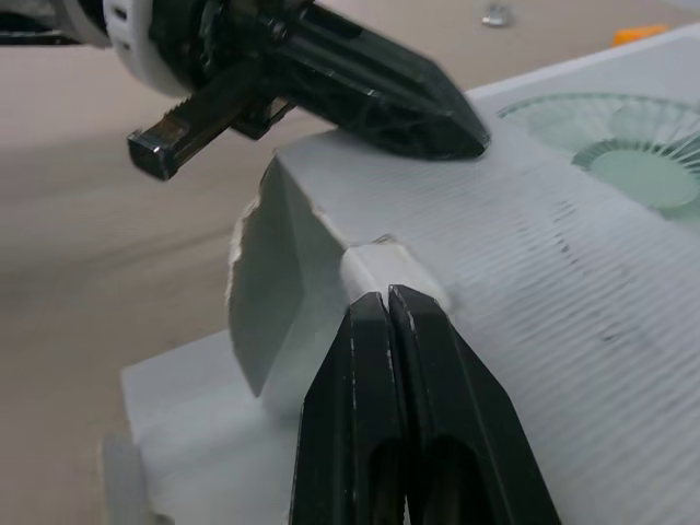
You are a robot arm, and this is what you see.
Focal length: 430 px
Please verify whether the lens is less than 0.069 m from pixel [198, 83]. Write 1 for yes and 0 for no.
0
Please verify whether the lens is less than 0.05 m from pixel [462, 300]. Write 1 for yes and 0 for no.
0
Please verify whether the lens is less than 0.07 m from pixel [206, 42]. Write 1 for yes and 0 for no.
0
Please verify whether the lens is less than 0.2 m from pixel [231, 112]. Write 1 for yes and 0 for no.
1
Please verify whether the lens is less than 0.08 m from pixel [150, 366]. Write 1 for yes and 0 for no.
0
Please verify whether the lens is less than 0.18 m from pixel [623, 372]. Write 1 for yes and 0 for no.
1
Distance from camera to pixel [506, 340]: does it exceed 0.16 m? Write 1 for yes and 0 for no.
0
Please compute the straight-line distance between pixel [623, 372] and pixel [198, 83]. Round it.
I get 0.15 m.
